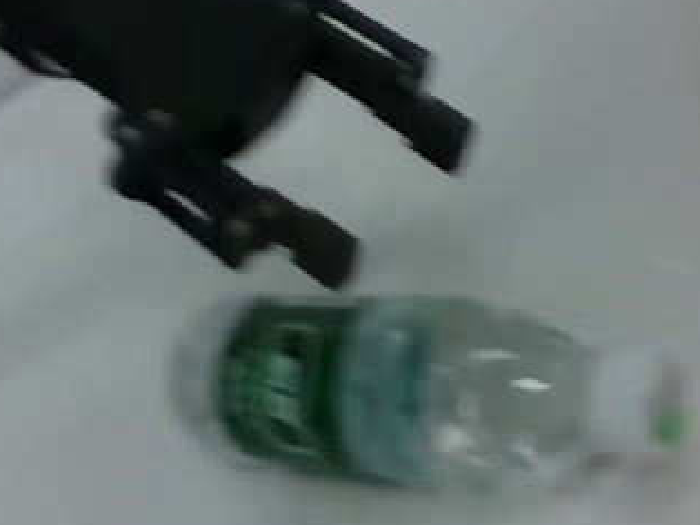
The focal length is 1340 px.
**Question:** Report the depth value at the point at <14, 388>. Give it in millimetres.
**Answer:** I'd estimate 606 mm.

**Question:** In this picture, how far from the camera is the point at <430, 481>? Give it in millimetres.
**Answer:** 416 mm, roughly.

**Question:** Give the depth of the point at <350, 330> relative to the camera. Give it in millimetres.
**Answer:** The point at <350, 330> sits about 421 mm away.

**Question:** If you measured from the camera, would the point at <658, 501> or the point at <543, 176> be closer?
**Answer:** Should be the point at <658, 501>.

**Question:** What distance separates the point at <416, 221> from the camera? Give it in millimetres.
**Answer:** About 576 mm.

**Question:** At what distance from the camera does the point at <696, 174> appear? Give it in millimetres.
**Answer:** 515 mm or so.

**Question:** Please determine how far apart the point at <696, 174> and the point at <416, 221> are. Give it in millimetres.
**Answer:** Best guess: 121 mm.

